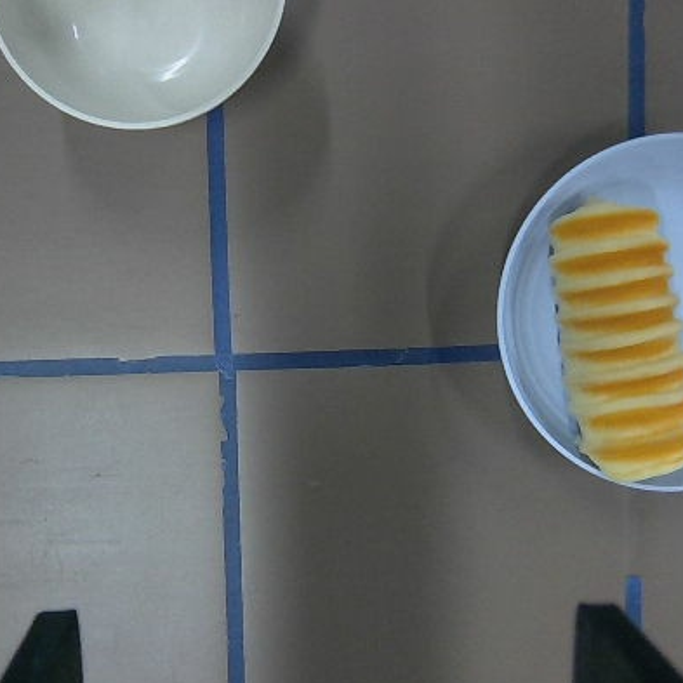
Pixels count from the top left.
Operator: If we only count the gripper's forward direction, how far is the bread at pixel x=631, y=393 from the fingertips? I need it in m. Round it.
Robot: Estimated 0.27 m.
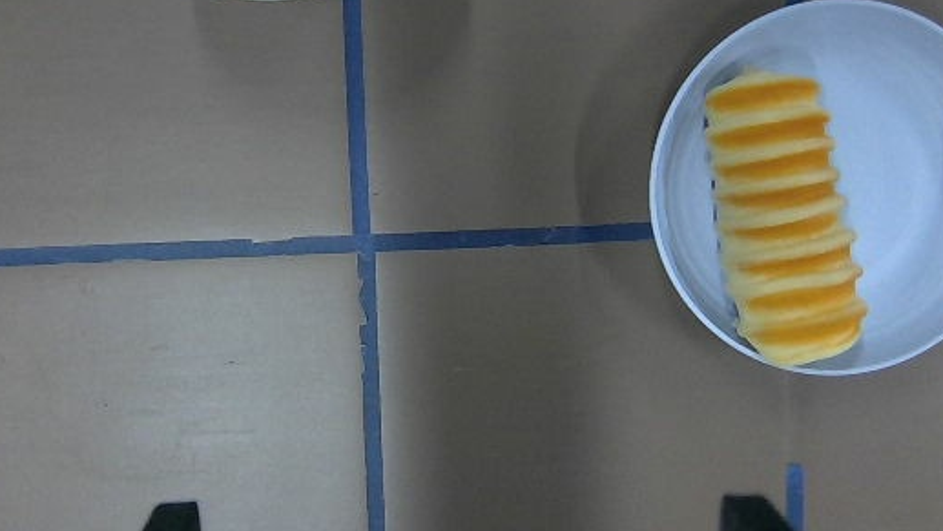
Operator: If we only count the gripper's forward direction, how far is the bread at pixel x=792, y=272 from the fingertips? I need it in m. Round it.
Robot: Estimated 0.27 m.
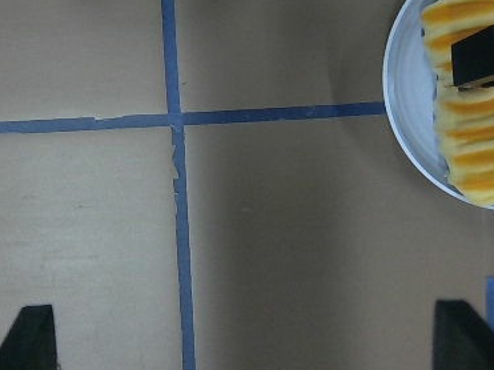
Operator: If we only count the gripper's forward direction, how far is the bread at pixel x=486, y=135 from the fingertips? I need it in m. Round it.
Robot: Estimated 0.27 m.
